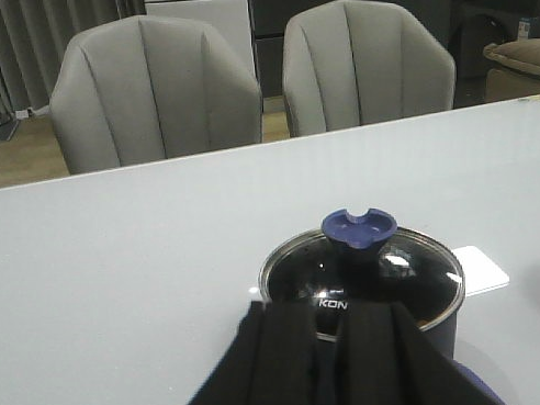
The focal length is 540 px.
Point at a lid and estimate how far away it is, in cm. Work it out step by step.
Location: (363, 258)
Edge pixels: (261, 283), (457, 261)
Size in pixels = √((457 − 261)² + (283 − 261)²) = 197 px
Physical size ≈ 16.7 cm
Distance from the camera = focal length × physical size / size in pixels = 540 × 16.7 / 197 = 45.8 cm
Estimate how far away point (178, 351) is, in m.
0.510
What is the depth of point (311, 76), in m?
1.325
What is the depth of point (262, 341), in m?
0.101
